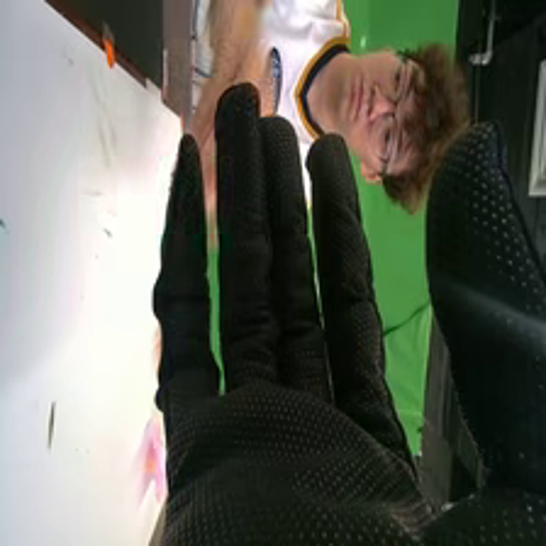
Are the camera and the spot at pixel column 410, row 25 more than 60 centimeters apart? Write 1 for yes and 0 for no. 1
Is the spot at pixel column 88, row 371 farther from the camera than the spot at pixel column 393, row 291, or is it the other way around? spot at pixel column 393, row 291
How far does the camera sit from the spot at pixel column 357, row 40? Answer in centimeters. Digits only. 117.8
